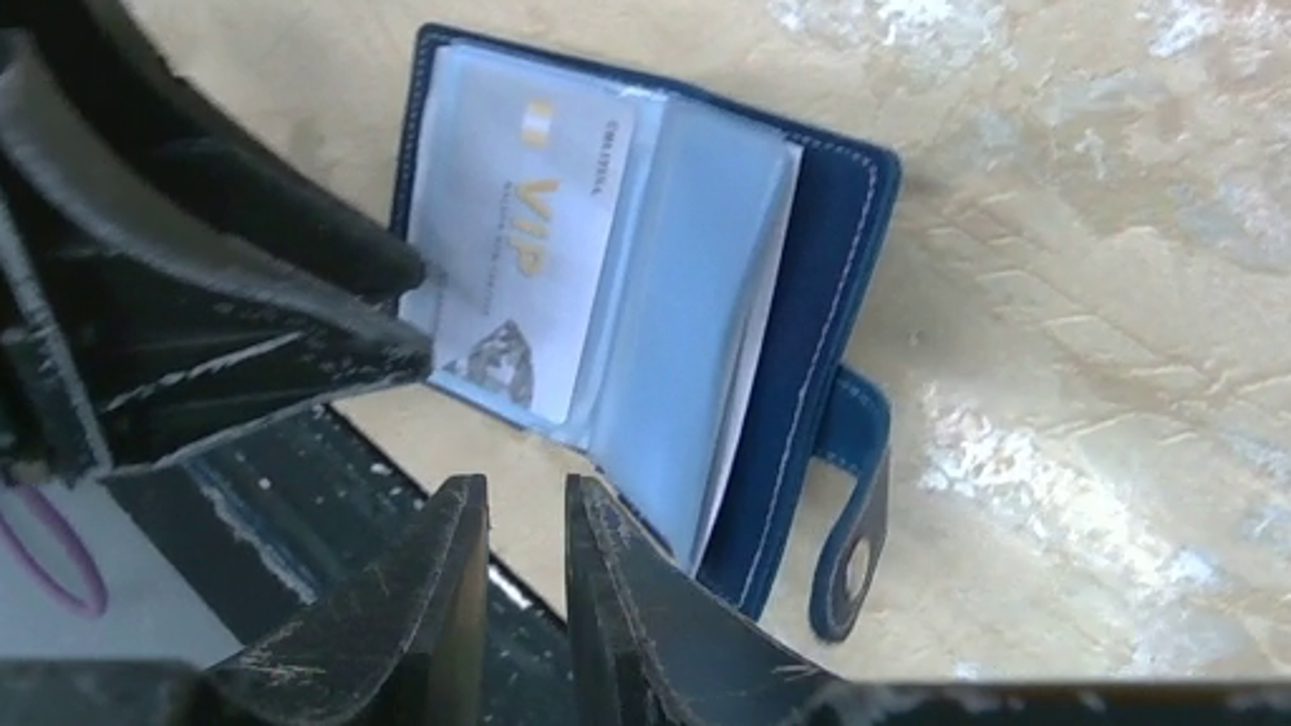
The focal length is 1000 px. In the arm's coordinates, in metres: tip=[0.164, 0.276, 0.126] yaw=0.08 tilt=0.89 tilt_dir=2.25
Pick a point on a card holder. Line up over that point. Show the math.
Card holder: at (697, 376)
Spot straight below the gripper: (725, 411)
Error right in the picture: about -0.010 m
Error up in the picture: about 0.005 m
Picture right, in the arm's axes = (cos(yaw), sin(yaw)) = (cos(0.08), sin(0.08)) = (0.997, 0.080)
Picture up, in the arm's axes = (-sin(yaw), cos(yaw)) = (-0.080, 0.997)
Move = error right * picture right + error up * picture up = -0.010 * (0.997, 0.080) + 0.005 * (-0.080, 0.997) = (-0.010, 0.004) m
New position = tip + move = (0.164, 0.276) + (-0.010, 0.004) = (0.154, 0.280) m
Distance to move = sqrt((-0.010)^2 + 0.004^2) = 0.011 m
Lined up before moving (within 0.02 m)? 0.011 < 0.02, so yes
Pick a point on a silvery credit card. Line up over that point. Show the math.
Silvery credit card: at (523, 147)
Spot straight below the gripper: (725, 411)
Error right in the picture: about -0.067 m
Error up in the picture: about 0.057 m
Picture right, in the arm's axes = (cos(yaw), sin(yaw)) = (cos(0.08), sin(0.08)) = (0.997, 0.080)
Picture up, in the arm's axes = (-sin(yaw), cos(yaw)) = (-0.080, 0.997)
Move = error right * picture right + error up * picture up = -0.067 * (0.997, 0.080) + 0.057 * (-0.080, 0.997) = (-0.071, 0.051) m
New position = tip + move = (0.164, 0.276) + (-0.071, 0.051) = (0.093, 0.327) m
Distance to move = sqrt((-0.071)^2 + 0.051^2) = 0.087 m
Lined up before moving (within 0.02 m)? 0.087 >= 0.02, so no
